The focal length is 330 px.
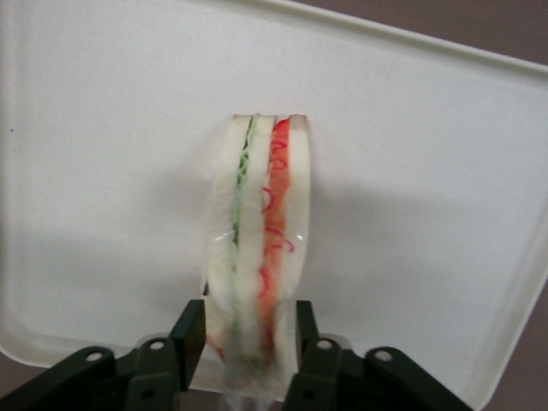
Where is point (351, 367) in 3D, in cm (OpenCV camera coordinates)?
(2.5, 5.2, 10.9)

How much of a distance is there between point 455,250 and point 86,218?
25.6 centimetres

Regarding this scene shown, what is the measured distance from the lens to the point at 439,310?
9.77 inches

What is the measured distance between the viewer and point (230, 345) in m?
0.155

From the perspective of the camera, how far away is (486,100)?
0.208 metres

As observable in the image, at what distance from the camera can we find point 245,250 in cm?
15.7

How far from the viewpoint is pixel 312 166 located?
0.215 metres

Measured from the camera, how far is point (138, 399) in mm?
84

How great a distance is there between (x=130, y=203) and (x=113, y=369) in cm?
13.1

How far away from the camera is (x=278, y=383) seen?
0.157 meters

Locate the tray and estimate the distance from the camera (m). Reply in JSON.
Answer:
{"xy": [428, 154], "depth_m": 0.216}

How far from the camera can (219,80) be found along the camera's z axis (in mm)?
200

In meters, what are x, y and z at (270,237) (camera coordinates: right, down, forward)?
(-0.003, 0.013, 0.159)

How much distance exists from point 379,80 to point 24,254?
0.859 ft

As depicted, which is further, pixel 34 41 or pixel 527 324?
pixel 527 324

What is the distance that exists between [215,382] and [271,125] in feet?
0.654

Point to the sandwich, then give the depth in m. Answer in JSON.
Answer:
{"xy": [259, 248], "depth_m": 0.157}

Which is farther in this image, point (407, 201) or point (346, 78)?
point (407, 201)

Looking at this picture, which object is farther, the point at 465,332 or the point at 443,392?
the point at 465,332
